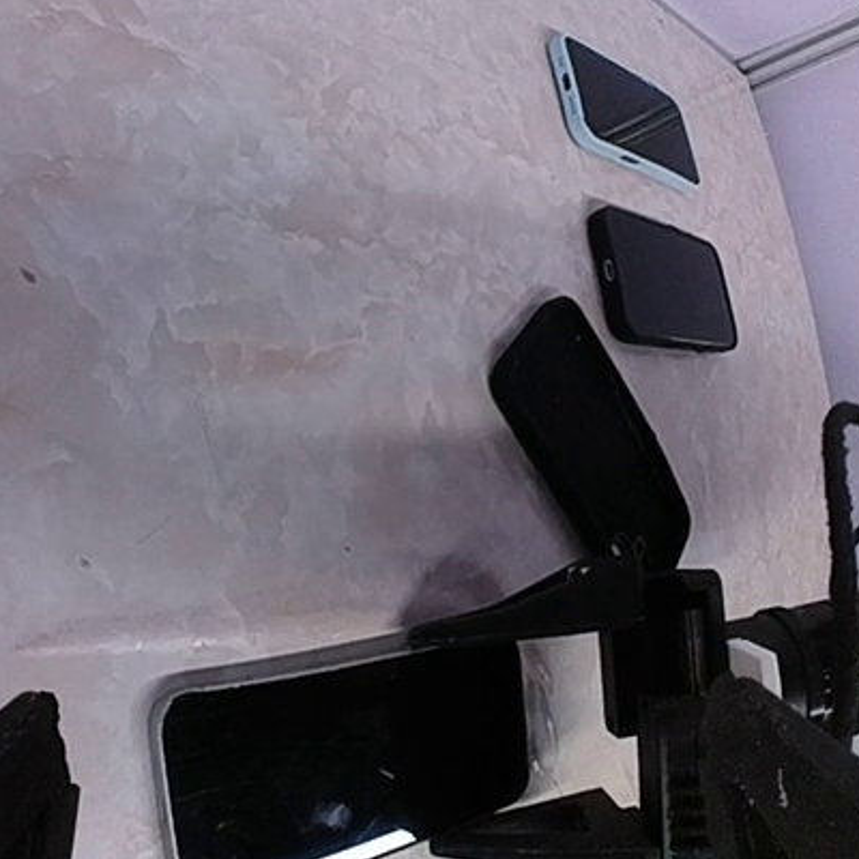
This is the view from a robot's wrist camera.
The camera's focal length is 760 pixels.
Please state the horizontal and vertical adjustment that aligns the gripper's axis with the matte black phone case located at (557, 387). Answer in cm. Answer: Right by 8.1cm / down by 7.0cm.
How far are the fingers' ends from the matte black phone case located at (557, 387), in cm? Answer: 25.5cm.
